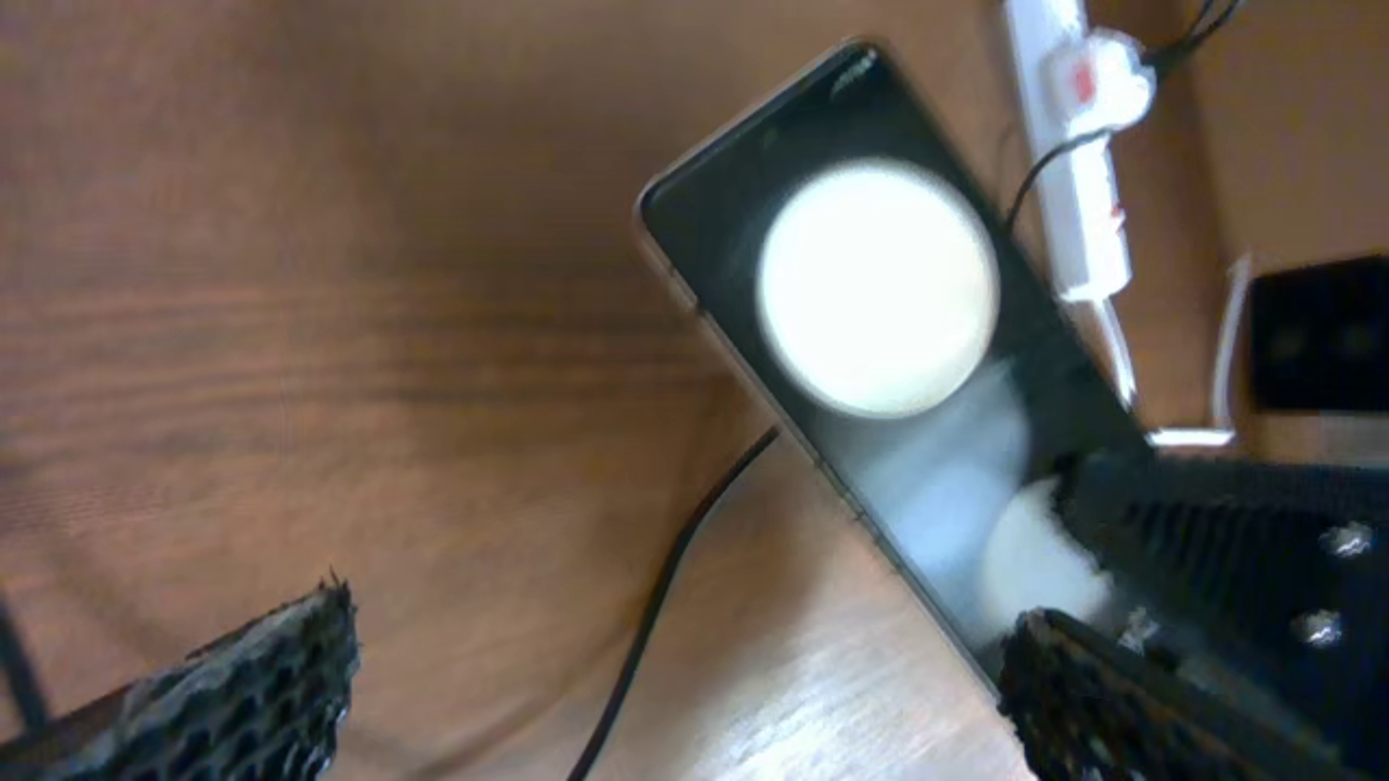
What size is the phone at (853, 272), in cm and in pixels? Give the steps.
Physical size ≈ 10.8 cm
Edge pixels: (741, 118), (1023, 506)
Size in the image = √((1023 - 741)² + (506 - 118)²) = 480 px
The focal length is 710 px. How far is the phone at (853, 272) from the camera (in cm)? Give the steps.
Depth = focal length × physical size / size in the image = 710 × 10.8 / 480 = 16.0 cm
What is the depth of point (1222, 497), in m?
0.161
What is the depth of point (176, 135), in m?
0.168
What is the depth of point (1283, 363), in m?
0.205
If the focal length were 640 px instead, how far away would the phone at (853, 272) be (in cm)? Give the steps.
Depth = focal length × physical size / size in the image = 640 × 10.8 / 480 = 14.4 cm
